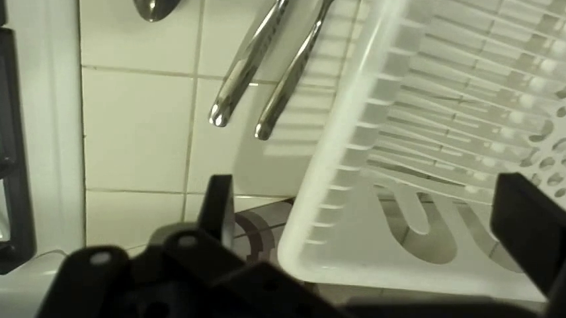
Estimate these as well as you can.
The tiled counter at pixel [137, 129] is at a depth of 37.7 cm.
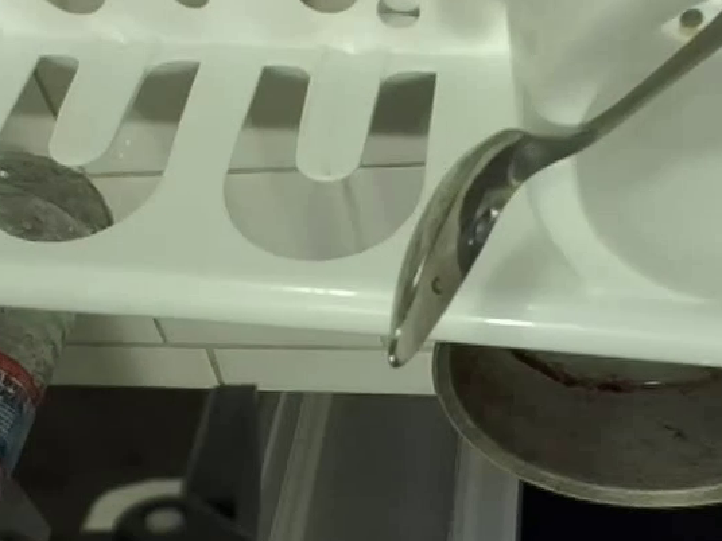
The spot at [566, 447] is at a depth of 42.5 cm.
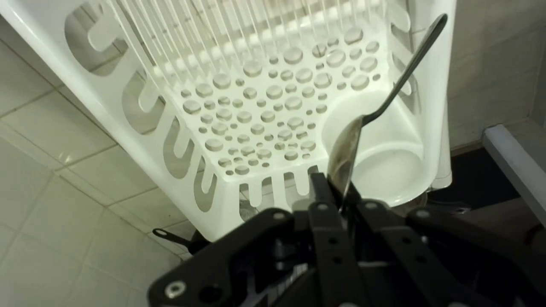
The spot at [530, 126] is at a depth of 177.2 cm.
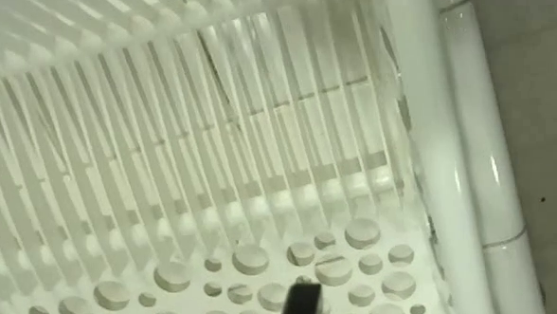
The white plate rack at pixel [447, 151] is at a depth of 30.8 cm.
